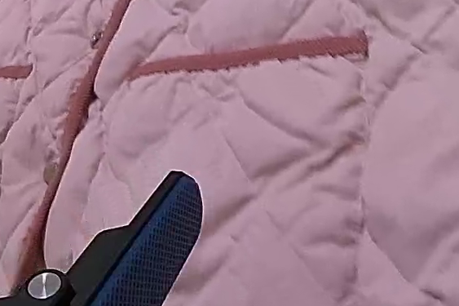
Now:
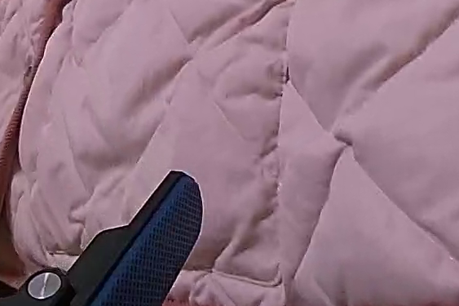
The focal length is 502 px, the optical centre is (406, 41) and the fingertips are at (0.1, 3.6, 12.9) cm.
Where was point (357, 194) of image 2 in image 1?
out of view
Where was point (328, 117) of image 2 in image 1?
[412, 272]
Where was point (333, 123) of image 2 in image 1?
[419, 279]
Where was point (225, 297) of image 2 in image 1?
out of view
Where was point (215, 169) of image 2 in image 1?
out of view
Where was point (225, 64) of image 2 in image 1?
[299, 212]
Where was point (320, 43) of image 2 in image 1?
[401, 203]
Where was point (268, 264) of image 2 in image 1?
out of view
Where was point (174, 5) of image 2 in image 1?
[230, 135]
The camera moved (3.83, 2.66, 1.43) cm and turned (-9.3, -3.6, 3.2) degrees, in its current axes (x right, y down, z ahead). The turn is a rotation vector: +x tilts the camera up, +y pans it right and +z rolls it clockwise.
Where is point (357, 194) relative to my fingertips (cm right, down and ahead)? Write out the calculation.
In image 1: out of view, so can't triangulate
Depth by eye ≈ 12.7 cm
Right of the camera = (x − centre x) × depth ÷ focal length = (357 − 406) × 12.7 ÷ 502 = -1.2 cm
Down from the camera = (y − centre y) × depth ÷ focal length = (194 − 41) × 12.7 ÷ 502 = 3.9 cm
Offset = (right, down, depth) − fingertips = (-1.2, 3.9, 12.7) − (0.1, 3.6, 12.9) = (-1.3, 0.3, -0.2) cm
If I closed now, would that point be between the fingertips? yes
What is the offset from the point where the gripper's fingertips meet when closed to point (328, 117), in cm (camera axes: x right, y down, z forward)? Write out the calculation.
In image 1: (412, 272)
Lens distortion: large, but it mostly cancels out here
With the camera's turn undone = (412, 272) rotated by (9.3, 3.6, -3.2) degrees = (452, 178)
Disparity in x = 452 − 328 = 124 px
Pixels from centre = 452 − 406 = 46 px
Depth = (focal length × move right − pixels from centre × move ahead) ÷ disparity = (502 × 3.83 − 46 × 1.43) ÷ 124 = (1922.66 − 65.78) ÷ 124 = 1856.88 ÷ 124 = 15.0 cm
Right of the camera = (x − centre x) × depth ÷ focal length = (328 − 406) × 15.0 ÷ 502 = -2.3 cm
Down from the camera = (y − centre y) × depth ÷ focal length = (117 − 41) × 15.0 ÷ 502 = 2.3 cm
Offset = (right, down, depth) − fingertips = (-2.3, 2.3, 15.0) − (0.1, 3.6, 12.9) = (-2.4, -1.3, 2.1) cm
If I closed now, would that point be between the fingertips? no
